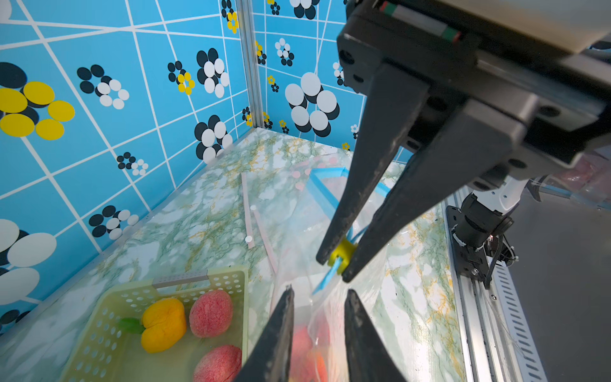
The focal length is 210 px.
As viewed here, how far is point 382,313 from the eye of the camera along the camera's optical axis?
0.41m

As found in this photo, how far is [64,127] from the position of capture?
1.257ft

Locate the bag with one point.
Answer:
(330, 311)

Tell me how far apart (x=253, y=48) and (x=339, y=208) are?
2.810 feet

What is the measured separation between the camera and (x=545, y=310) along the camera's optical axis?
0.43 metres

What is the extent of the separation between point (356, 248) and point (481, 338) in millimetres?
475

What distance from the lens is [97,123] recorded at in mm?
426

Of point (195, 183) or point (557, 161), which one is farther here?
point (195, 183)

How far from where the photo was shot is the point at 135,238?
19.24 inches

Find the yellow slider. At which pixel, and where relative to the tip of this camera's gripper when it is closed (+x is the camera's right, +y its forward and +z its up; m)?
(342, 253), offset (0.012, -0.001, 0.020)

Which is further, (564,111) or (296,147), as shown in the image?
(296,147)

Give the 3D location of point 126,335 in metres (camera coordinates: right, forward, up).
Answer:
(-0.312, 0.353, -0.239)

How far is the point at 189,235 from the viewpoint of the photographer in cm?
50.6

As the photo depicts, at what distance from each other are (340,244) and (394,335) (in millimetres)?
390

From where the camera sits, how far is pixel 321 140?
91.3cm

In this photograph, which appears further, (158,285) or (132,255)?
(132,255)

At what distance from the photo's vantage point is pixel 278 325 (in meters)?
0.07

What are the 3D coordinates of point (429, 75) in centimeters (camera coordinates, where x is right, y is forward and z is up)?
(3.9, 7.4, 3.4)

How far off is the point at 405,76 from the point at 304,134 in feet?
2.85
